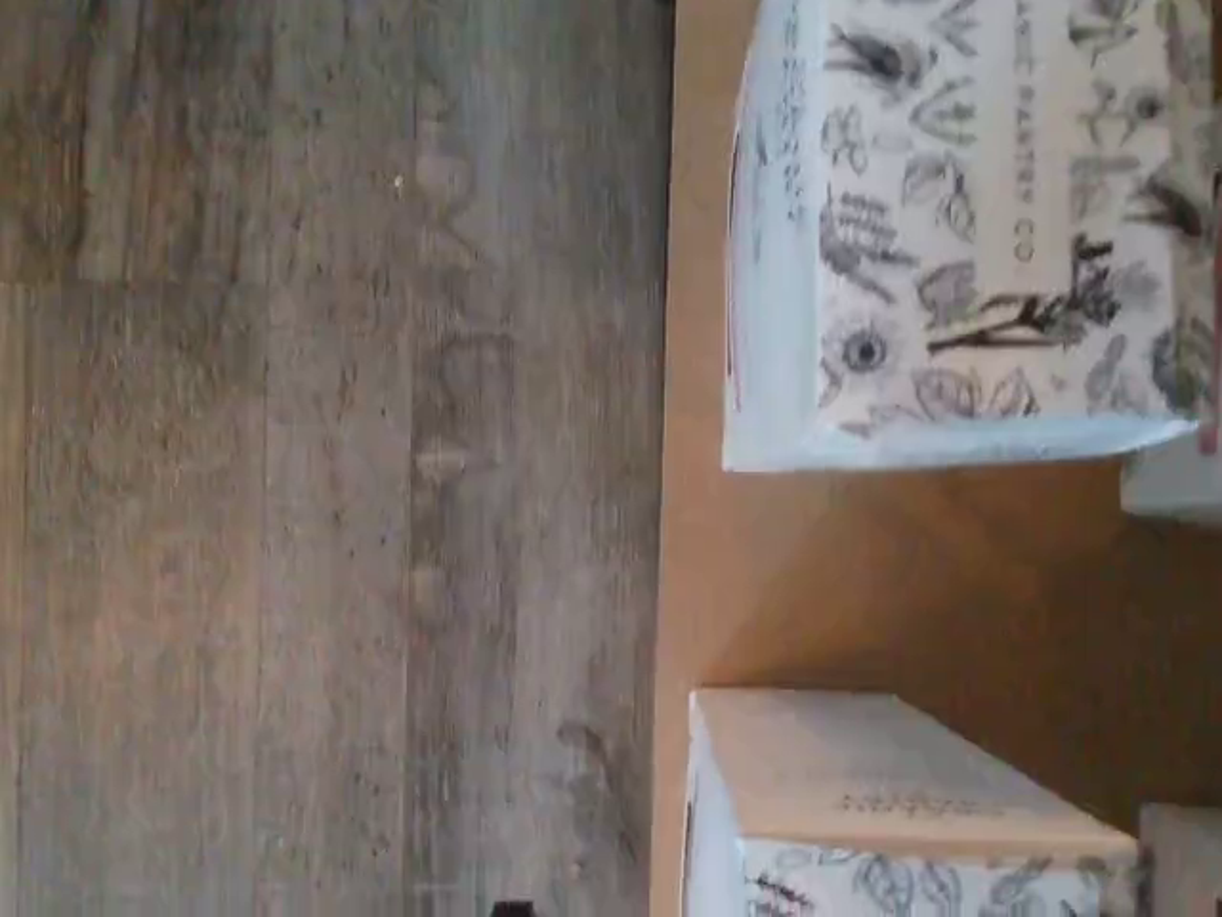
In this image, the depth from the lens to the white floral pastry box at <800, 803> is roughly eight inches.
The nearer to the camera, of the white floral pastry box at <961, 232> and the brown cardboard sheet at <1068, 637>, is the white floral pastry box.
